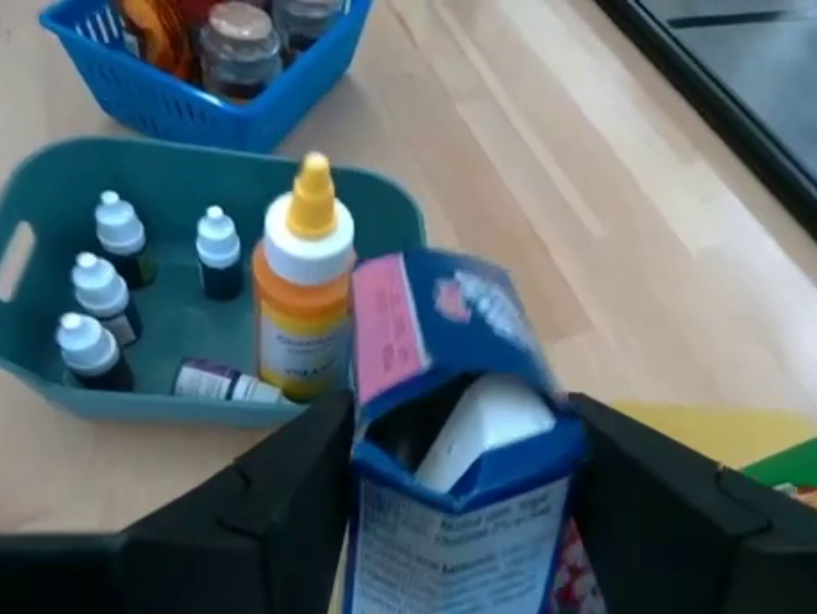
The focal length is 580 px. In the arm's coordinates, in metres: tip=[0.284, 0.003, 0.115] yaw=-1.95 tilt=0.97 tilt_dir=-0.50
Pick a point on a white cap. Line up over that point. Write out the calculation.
White cap: pixel (218, 242)
Where the gripper would land: (464, 419)
Gap right in the picture ≈ -0.073 m
Gap up in the picture ≈ 0.113 m
Picture right, in the arm's axes = (cos(yaw), sin(yaw)) = (cos(-1.95), sin(-1.95)) = (-0.370, -0.929)
Picture up, in the arm's axes = (-sin(yaw), cos(yaw)) = (0.929, -0.370)
Move = gap right × picture right + gap up × picture up = -0.073 × (-0.370, -0.929) + 0.113 × (0.929, -0.370) = (0.132, 0.026) m
Target = tip + move = (0.284, 0.003) + (0.132, 0.026) = (0.416, 0.029) m
Length of the move = √(0.132² + 0.026²) = 0.135 m
Already lined up (within 0.02 m)? 0.135 ≥ 0.02, so no
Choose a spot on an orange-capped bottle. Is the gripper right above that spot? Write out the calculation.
Orange-capped bottle: pixel (306, 253)
Where the gripper would land: (464, 419)
Gap right in the picture ≈ -0.035 m
Gap up in the picture ≈ 0.066 m
Picture right, in the arm's axes = (cos(yaw), sin(yaw)) = (cos(-1.95), sin(-1.95)) = (-0.370, -0.929)
Picture up, in the arm's axes = (-sin(yaw), cos(yaw)) = (0.929, -0.370)
Move = gap right × picture right + gap up × picture up = -0.035 × (-0.370, -0.929) + 0.066 × (0.929, -0.370) = (0.074, 0.008) m
Target = tip + move = (0.284, 0.003) + (0.074, 0.008) = (0.358, 0.011) m
Length of the move = √(0.074² + 0.008²) = 0.074 m
Lined up (within 0.02 m)? 0.074 ≥ 0.02, so no
